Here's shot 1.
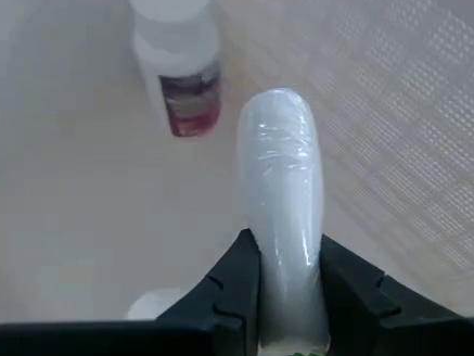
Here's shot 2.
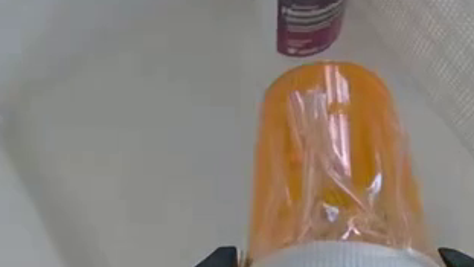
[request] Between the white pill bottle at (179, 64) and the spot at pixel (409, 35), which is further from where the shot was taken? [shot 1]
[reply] The white pill bottle at (179, 64).
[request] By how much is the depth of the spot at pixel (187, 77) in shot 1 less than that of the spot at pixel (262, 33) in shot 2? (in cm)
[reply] 10.3 cm.
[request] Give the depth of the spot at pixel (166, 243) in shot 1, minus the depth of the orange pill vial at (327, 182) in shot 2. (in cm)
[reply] 19.4 cm.
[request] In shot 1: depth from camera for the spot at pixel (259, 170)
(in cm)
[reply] About 9.5 cm.
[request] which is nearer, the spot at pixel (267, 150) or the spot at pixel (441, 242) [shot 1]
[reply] The spot at pixel (267, 150).
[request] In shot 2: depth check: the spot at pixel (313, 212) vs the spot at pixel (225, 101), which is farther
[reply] The spot at pixel (225, 101).
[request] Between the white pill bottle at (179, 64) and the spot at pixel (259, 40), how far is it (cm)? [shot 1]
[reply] About 6.6 cm.
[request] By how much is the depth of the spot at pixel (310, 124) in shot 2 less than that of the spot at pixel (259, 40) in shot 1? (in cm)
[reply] 16.1 cm.
